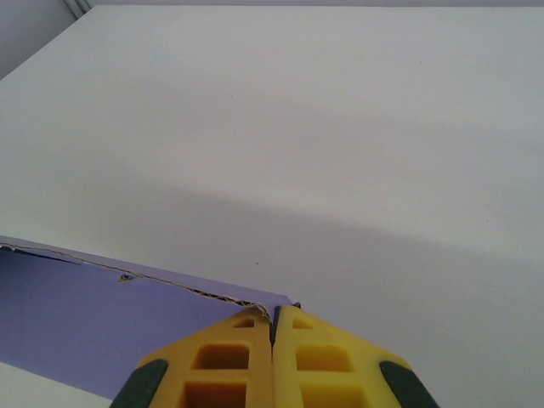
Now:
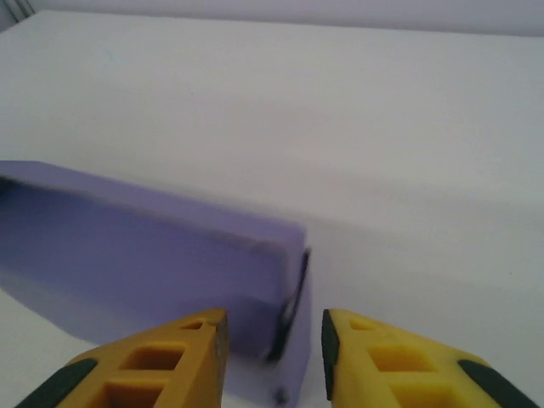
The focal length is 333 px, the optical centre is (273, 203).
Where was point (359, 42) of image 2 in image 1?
[421, 26]
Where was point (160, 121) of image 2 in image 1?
[199, 127]
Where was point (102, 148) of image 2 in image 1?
[144, 157]
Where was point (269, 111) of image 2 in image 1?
[312, 116]
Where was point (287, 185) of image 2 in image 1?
[326, 208]
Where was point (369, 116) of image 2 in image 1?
[425, 123]
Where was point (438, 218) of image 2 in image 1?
[500, 258]
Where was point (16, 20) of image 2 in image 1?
[75, 17]
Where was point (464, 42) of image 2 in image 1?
out of view
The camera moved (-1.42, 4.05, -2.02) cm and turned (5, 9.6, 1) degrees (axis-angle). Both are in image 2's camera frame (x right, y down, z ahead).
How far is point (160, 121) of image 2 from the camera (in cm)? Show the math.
Same point in image 1: (199, 127)
Lens distortion: small
Corrected for the turn = (199, 127) rotated by (-5, -9.6, -1) degrees = (138, 156)
Disparity in y = 156 - 121 = 35 px
Pixels from centre = 156 - 203 = -47 px
Depth = (focal length · move down - pixels from centre · move ahead) / disparity = (333 · 4.05 - (-47) · (-2.02)) / 35 = (1348.65 - 94.94) / 35 = 1253.71 / 35 = 35.8 cm
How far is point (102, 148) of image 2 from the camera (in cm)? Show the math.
Same point in image 1: (144, 157)
Lens distortion: small
Corrected for the turn = (144, 157) rotated by (-5, -9.6, -1) degrees = (75, 187)
Disparity in y = 187 - 148 = 39 px
Pixels from centre = 187 - 203 = -16 px
Depth = (focal length · move down - pixels from centre · move ahead) / disparity = (333 · 4.05 - (-16) · (-2.02)) / 39 = (1348.65 - 32.32) / 39 = 1316.33 / 39 = 33.8 cm
